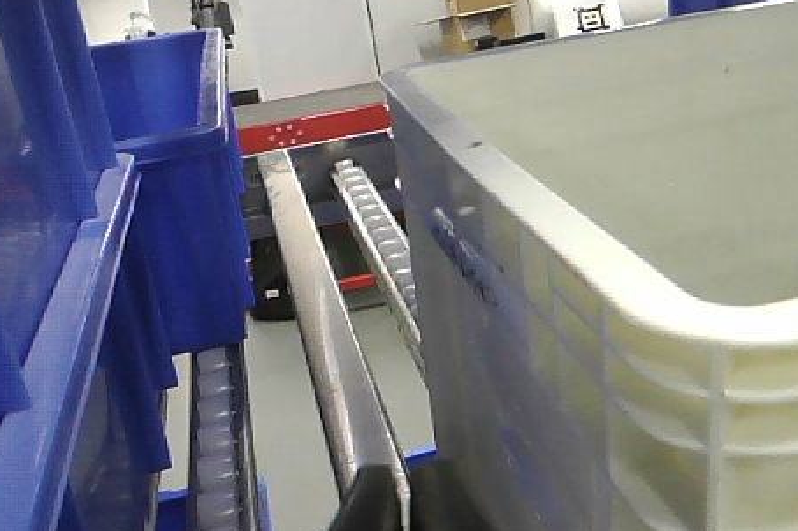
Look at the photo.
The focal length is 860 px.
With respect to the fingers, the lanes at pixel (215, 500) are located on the left.
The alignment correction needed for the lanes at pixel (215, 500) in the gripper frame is 10.4 cm to the left and 21.5 cm down.
